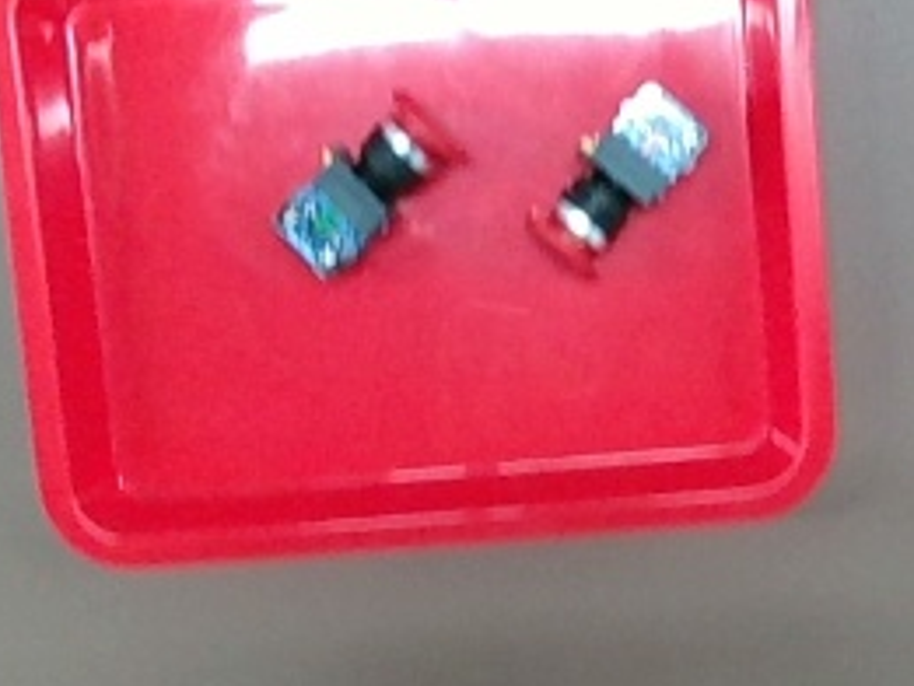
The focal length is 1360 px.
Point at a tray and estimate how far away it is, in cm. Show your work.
Location: (141, 411)
Edge pixels: (13, 255), (819, 189)
Size in pixels = √((819 - 13)² + (255 - 189)²) = 809 px
Actual size ≈ 33.1 cm
Distance = focal length × actual size / size in pixels = 1360 × 33.1 / 809 = 55.6 cm
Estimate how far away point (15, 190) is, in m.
0.553
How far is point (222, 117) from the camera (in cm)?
57.5
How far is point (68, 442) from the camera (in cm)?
56.5
